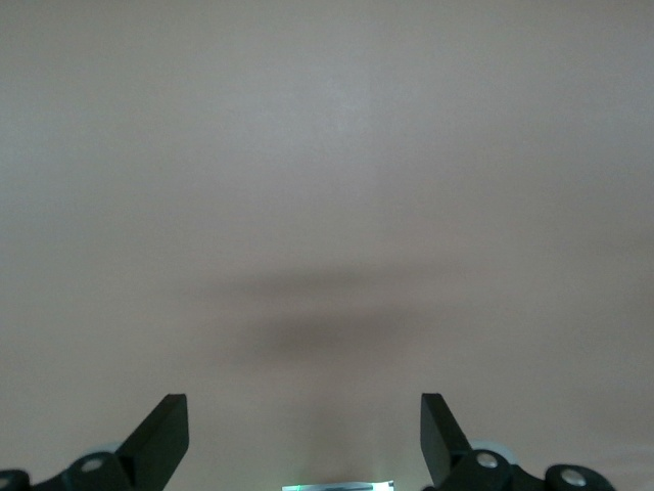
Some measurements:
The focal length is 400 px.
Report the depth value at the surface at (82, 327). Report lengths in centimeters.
62.0 centimeters
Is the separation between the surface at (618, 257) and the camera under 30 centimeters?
no
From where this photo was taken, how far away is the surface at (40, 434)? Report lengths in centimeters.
65.7 centimeters
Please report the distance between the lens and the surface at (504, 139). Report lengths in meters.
0.564 meters
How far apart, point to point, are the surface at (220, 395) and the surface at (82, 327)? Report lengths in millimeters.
242 millimeters
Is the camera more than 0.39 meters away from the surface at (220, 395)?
yes
